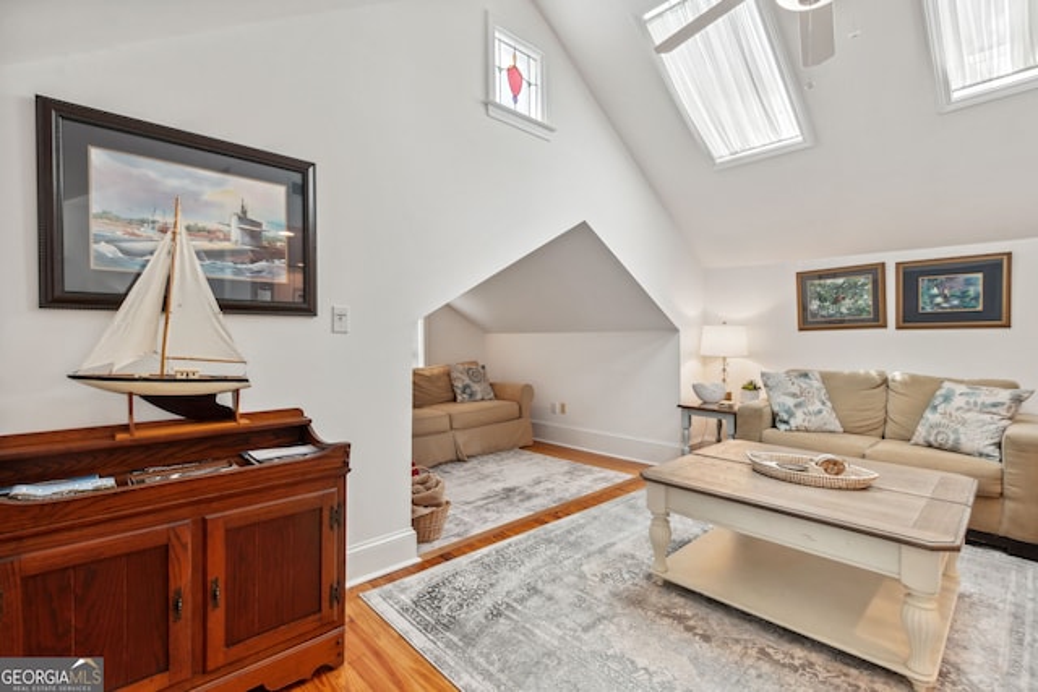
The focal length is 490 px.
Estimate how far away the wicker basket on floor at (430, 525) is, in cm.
268.4
